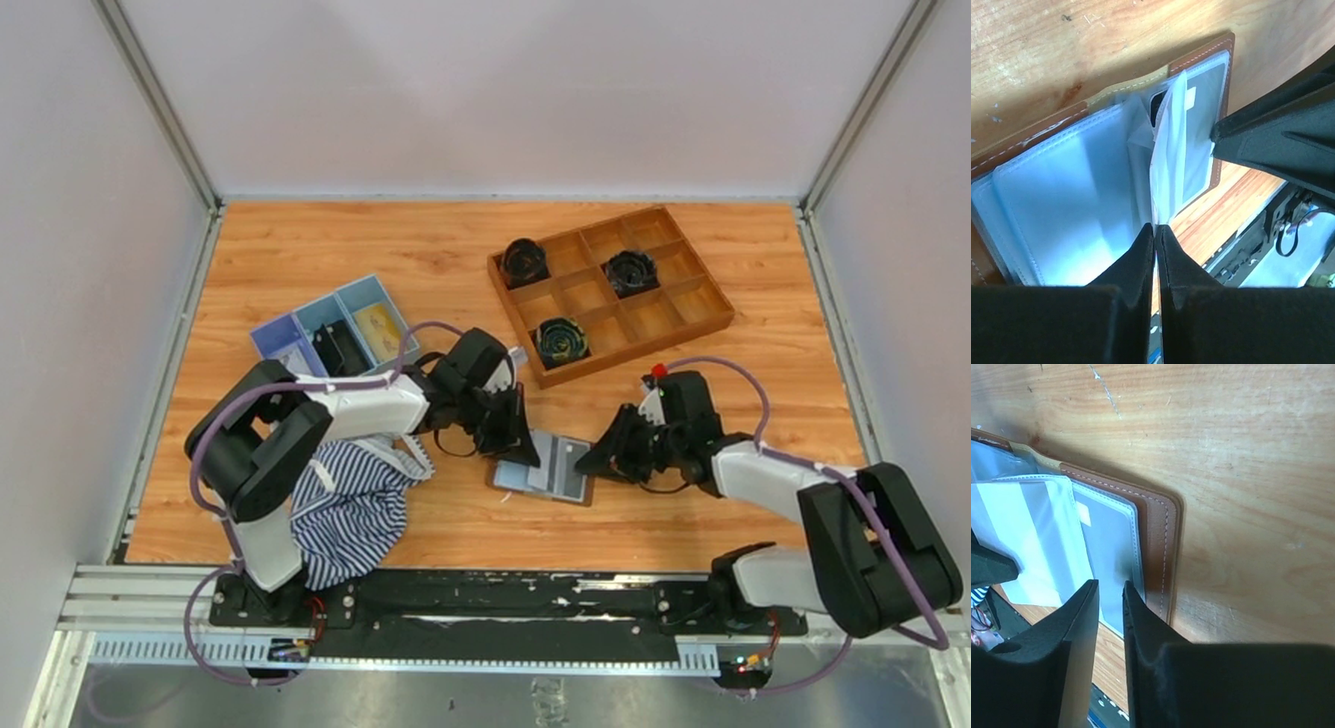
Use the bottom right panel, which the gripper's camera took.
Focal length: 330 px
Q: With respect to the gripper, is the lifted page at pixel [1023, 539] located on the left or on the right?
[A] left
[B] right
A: [A] left
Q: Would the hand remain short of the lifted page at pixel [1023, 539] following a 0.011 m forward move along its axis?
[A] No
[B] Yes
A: [B] Yes
